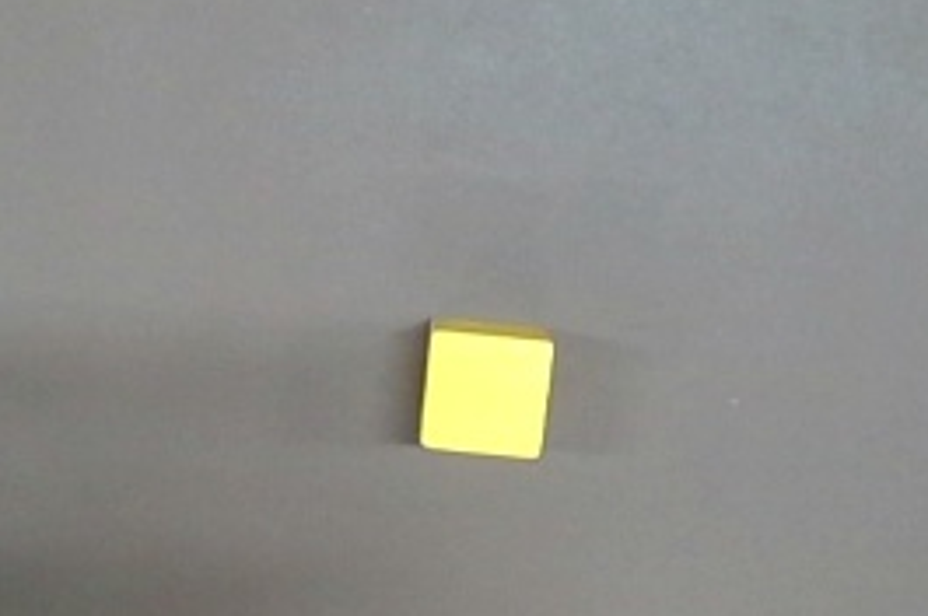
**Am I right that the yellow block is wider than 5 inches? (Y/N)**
N.

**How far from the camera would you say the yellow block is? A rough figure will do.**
21 inches.

